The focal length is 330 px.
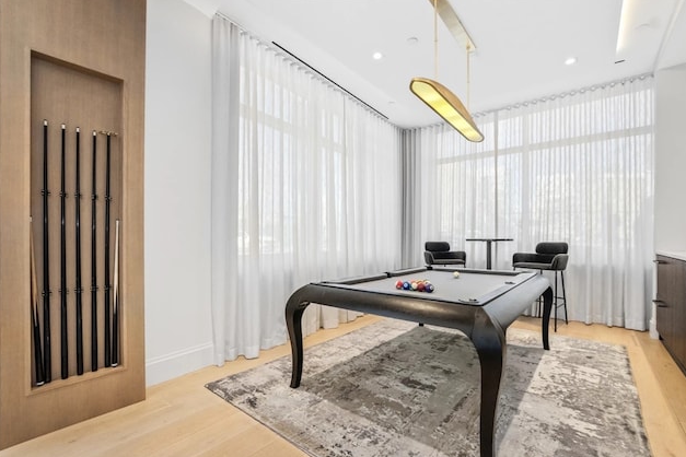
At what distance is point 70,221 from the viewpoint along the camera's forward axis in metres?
2.01

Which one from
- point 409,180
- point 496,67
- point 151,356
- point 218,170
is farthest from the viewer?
point 409,180

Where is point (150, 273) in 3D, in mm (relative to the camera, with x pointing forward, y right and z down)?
(2441, -1445, 340)

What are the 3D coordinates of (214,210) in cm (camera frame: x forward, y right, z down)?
(285, -112, -16)

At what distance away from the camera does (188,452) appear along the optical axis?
1.65 metres

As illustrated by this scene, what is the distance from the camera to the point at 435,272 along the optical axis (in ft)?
11.1

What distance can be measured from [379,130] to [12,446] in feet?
16.4

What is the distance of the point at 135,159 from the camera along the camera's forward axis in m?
2.20

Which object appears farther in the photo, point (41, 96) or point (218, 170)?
point (218, 170)

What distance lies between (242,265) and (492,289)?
2.13 metres

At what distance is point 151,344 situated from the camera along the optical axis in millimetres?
2432

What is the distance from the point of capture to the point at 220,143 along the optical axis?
287 cm

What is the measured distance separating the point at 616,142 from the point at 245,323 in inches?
190

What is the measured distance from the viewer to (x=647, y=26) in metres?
2.93

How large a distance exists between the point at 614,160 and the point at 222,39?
15.3 feet

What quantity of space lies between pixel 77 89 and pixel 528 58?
4061 mm

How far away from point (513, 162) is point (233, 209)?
13.1ft

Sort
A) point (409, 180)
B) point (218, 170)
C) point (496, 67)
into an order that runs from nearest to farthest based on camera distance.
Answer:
point (218, 170) → point (496, 67) → point (409, 180)

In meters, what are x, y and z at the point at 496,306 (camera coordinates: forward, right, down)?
(1.69, 0.79, 0.41)

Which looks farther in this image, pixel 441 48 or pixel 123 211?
pixel 441 48

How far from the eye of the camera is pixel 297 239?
358cm

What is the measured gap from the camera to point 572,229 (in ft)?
14.1

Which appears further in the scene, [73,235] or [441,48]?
[441,48]
